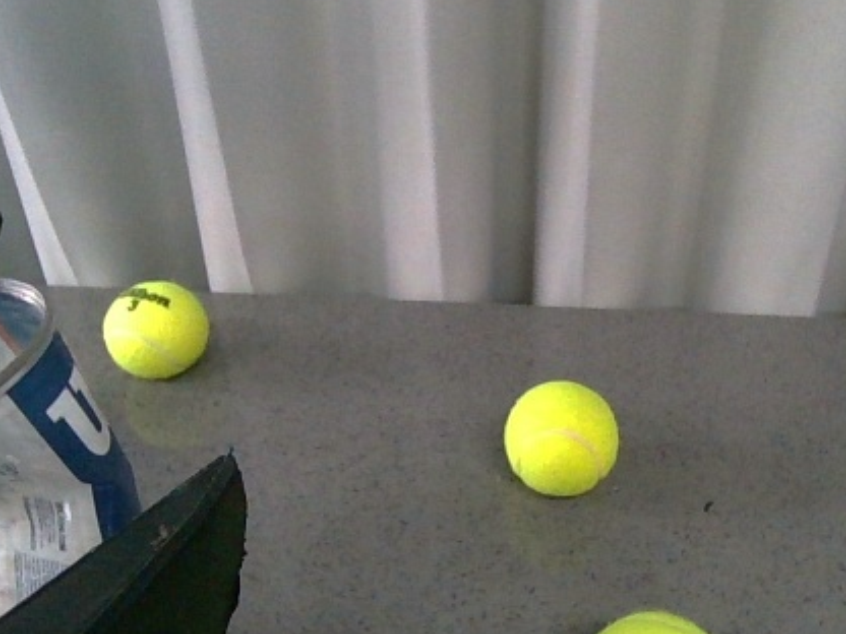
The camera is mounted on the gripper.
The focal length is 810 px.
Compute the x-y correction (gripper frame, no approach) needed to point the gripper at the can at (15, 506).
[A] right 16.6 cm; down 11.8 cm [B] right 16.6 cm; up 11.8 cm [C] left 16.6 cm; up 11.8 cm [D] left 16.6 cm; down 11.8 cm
D
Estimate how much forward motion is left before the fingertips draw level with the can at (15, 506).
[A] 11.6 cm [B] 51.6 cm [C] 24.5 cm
A
